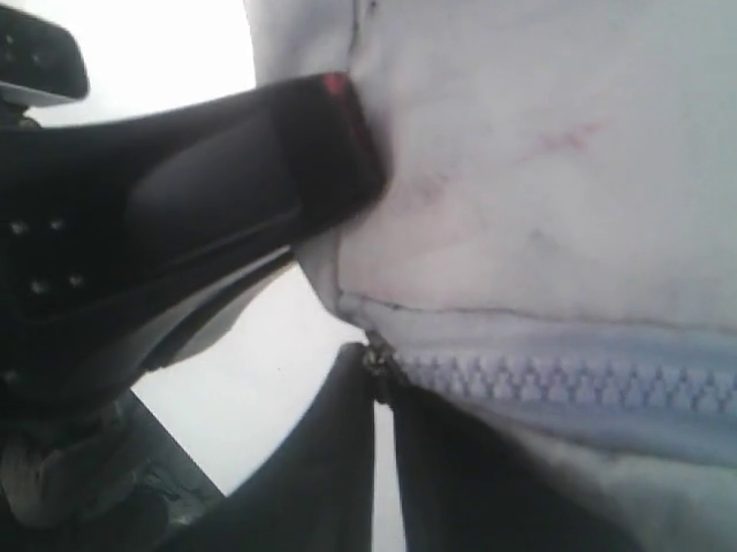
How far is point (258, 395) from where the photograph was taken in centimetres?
38.0

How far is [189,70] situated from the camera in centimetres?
39.0

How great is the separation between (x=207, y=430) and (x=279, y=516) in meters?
0.398

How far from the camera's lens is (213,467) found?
1.407 feet

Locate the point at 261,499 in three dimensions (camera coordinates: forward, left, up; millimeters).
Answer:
(68, 13, -30)

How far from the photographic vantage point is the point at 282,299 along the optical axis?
0.353 metres

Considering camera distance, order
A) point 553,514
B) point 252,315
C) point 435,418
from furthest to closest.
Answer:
point 252,315 → point 435,418 → point 553,514

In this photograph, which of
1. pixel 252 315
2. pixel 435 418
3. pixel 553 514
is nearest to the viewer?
pixel 553 514

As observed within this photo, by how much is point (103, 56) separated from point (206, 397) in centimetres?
29.3

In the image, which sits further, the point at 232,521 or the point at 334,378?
the point at 334,378

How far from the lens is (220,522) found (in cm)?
6.3

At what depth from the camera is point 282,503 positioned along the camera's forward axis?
0.218 feet

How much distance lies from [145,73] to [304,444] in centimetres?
41.7

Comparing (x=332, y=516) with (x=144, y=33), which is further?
(x=144, y=33)

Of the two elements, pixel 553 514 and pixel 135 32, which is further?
pixel 135 32

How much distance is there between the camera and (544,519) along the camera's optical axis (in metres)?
0.061

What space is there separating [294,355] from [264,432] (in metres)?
0.068

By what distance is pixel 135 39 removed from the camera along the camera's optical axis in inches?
17.16

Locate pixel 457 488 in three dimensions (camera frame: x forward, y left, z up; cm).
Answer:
(6.8, -1.1, -2.8)

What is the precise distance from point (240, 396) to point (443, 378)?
0.324 m

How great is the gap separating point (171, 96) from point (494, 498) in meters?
0.401

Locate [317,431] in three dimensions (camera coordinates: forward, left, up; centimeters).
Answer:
(8.5, 0.7, -2.7)

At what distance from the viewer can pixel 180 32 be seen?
0.393 meters
